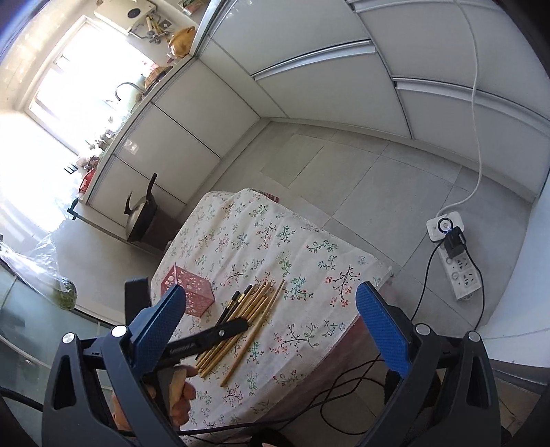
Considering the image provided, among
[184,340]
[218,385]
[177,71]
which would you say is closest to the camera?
[184,340]

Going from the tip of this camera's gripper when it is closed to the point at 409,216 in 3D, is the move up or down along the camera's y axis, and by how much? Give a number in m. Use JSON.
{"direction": "up", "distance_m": 0.066}

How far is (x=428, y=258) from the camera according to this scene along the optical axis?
1.362 ft

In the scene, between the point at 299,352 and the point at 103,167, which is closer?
the point at 299,352

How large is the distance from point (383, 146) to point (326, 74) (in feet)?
1.103

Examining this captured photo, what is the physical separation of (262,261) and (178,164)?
1.145 metres

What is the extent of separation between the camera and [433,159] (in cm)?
50.2

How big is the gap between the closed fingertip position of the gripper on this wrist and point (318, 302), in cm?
18.6

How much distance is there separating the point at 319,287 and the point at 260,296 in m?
0.112

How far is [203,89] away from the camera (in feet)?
3.563

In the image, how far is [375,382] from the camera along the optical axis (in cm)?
35.2

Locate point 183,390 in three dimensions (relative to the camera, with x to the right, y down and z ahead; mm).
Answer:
(-100, 185, 172)

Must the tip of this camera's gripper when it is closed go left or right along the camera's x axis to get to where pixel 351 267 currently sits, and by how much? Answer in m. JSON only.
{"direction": "right", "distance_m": 0.112}

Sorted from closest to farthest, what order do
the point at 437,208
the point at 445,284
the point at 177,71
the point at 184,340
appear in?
the point at 184,340 → the point at 445,284 → the point at 437,208 → the point at 177,71

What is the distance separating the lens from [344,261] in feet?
0.965

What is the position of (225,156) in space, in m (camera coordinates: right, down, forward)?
(-0.319, -0.495, 1.395)

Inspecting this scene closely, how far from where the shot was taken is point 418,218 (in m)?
0.476

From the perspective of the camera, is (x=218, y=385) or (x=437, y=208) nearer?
(x=218, y=385)

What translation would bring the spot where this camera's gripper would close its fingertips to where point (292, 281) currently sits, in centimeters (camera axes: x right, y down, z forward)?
(3.3, 5.1, 20.8)

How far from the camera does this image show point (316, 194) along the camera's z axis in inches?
30.62

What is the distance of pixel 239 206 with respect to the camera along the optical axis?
22.01 inches

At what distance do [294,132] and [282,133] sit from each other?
0.355 ft

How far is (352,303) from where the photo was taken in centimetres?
25.3

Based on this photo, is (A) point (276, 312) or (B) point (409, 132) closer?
(A) point (276, 312)

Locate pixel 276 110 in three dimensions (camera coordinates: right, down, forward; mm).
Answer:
(30, -660, 1072)

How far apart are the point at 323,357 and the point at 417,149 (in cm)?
69.0

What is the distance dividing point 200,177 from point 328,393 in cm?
139.6
